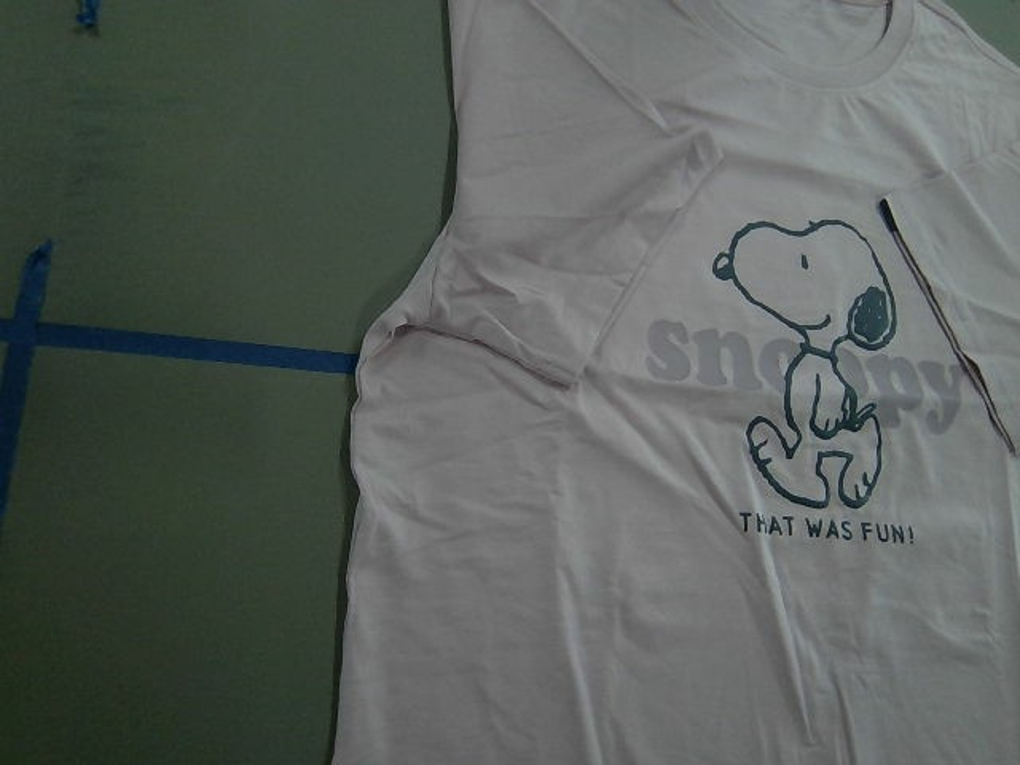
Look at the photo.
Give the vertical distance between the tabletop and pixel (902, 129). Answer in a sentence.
It's 0.0in up.

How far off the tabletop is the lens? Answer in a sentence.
It's 13.4in up.

